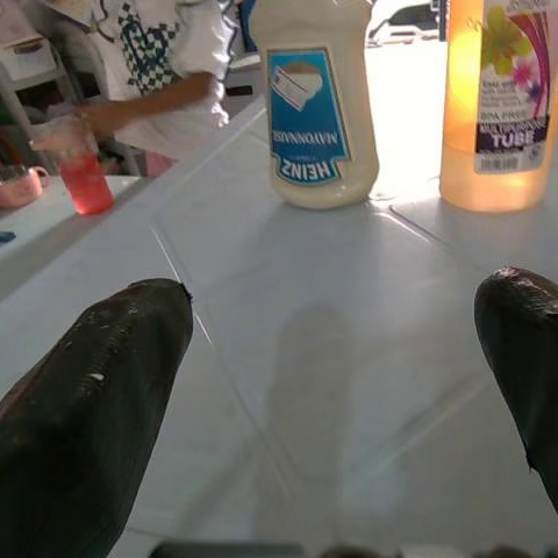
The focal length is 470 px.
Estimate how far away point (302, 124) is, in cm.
23.6
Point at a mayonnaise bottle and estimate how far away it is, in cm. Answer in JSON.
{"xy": [315, 105], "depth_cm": 22.8}
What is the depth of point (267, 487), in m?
0.13
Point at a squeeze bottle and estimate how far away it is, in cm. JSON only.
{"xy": [508, 94], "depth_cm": 20.0}
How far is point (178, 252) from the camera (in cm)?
23.8
